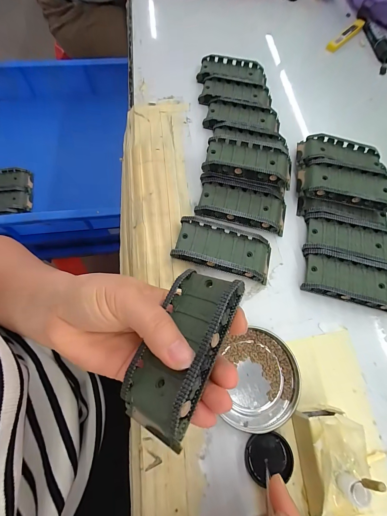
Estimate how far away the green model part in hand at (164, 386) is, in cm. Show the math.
Endpoints: (210, 276), (148, 431)
Real size ≈ 10.2 cm
Size in pixels = √((210 - 148)² + (431 - 276)²) = 167 px
Focal length ≈ 250 px
Depth = focal length · real size / size in pixels = 250 · 10.2 / 167 = 15.3 cm
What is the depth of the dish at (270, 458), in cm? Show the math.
Endpoints: (265, 433), (265, 488)
Real size ≈ 4.3 cm
Size in pixels = 488 - 433 = 55 px
Depth = focal length · real size / size in pixels = 250 · 4.3 / 55 = 19.5 cm
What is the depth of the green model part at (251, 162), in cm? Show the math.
Endpoints: (206, 151), (290, 170)
Real size ≈ 9.7 cm
Size in pixels = √((290 - 206)² + (170 - 151)²) = 86 px
Depth = focal length · real size / size in pixels = 250 · 9.7 / 86 = 28.2 cm
